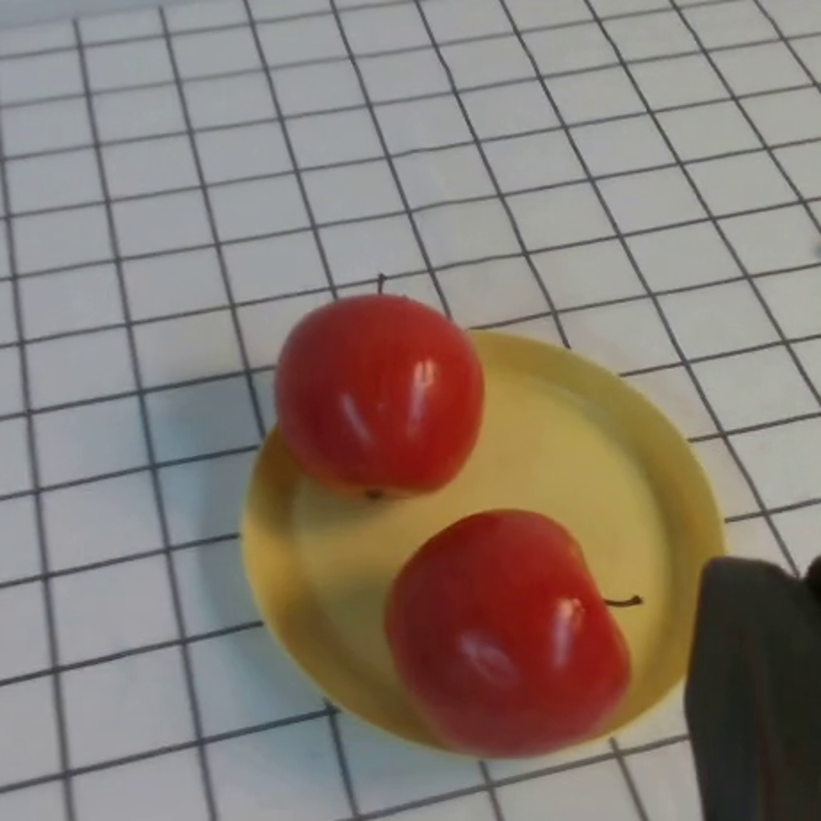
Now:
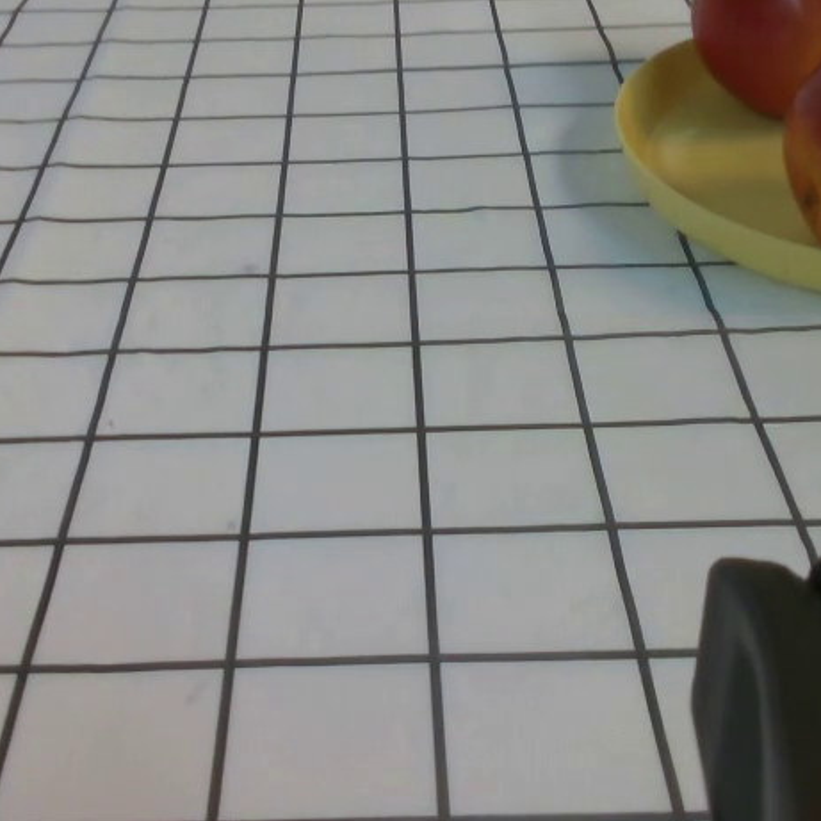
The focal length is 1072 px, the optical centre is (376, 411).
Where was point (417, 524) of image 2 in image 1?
out of view
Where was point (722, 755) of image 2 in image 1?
on the gripper
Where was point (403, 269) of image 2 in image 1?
[56, 773]
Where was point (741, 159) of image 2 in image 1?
[372, 534]
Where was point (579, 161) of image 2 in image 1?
[221, 555]
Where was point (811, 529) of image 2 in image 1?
out of view
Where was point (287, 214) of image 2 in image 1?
out of view
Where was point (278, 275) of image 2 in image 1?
out of view
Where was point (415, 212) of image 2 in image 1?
[64, 670]
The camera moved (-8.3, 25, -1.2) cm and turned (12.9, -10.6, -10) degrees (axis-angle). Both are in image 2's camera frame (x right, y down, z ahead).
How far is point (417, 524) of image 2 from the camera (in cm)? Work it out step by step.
In image 1: out of view, so can't triangulate
Estimated depth ≈ 29.0 cm
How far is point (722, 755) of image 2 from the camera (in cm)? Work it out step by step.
In image 1: it moves with the camera, so can't triangulate
Estimated depth ≈ 8.2 cm
